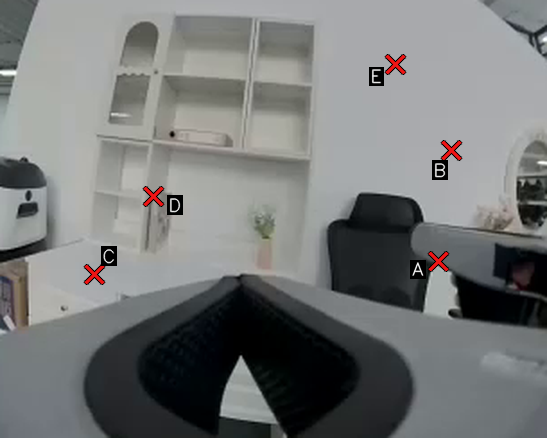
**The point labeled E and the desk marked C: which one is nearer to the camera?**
The desk marked C

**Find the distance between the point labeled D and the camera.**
1.18 metres

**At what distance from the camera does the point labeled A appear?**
0.17 metres

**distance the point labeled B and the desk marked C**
1.80 metres

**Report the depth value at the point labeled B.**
1.39 metres

